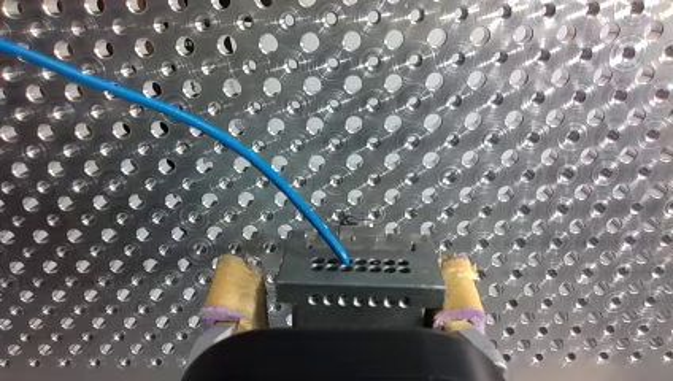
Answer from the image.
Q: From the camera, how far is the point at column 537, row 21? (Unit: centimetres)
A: The depth is 22.2 centimetres.
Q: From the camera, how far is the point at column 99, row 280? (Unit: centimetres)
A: The depth is 28.3 centimetres.
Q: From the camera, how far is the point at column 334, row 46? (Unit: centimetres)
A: The depth is 22.9 centimetres.
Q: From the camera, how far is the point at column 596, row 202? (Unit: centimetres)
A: The depth is 25.6 centimetres.
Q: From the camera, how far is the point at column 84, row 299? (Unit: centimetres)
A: The depth is 28.8 centimetres.
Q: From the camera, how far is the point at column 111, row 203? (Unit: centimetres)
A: The depth is 26.4 centimetres.
